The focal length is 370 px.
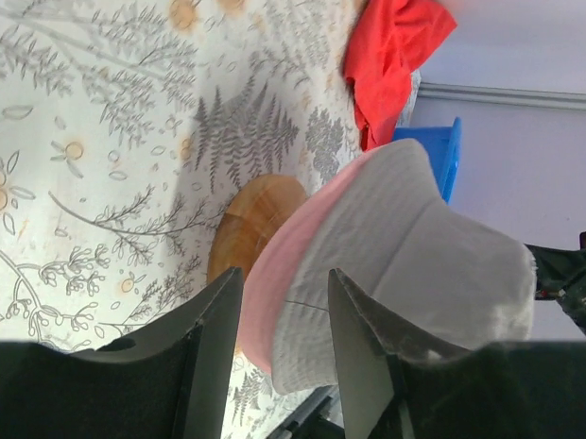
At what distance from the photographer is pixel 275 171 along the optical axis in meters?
0.36

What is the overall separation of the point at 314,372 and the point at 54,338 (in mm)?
167

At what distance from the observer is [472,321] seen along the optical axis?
21.2 centimetres

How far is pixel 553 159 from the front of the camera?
83.6cm

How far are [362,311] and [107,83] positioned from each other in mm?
173

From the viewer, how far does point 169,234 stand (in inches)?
9.88

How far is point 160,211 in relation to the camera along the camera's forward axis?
0.24 meters

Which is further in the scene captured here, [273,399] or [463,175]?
[463,175]

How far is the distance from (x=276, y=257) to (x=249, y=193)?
8.9cm

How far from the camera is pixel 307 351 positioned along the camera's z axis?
248 mm

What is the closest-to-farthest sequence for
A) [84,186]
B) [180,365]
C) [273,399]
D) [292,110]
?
1. [180,365]
2. [84,186]
3. [292,110]
4. [273,399]

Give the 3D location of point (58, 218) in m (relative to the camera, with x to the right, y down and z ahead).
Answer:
(-0.116, 0.000, 0.179)

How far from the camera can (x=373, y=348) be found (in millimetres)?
70

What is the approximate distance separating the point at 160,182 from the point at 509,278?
8.83 inches

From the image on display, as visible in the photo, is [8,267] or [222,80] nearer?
[8,267]

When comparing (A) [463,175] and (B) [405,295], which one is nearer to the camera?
(B) [405,295]

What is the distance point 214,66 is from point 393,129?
1.655 feet

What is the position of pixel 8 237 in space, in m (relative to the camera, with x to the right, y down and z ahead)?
(-0.127, 0.008, 0.162)

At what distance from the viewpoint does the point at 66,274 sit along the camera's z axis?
190 mm

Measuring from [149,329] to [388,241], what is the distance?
174mm

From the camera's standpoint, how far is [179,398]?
0.205 ft

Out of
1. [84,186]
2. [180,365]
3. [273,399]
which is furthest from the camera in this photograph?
[273,399]

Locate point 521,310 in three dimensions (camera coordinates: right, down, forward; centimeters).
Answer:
(13.6, 5.4, 21.6)
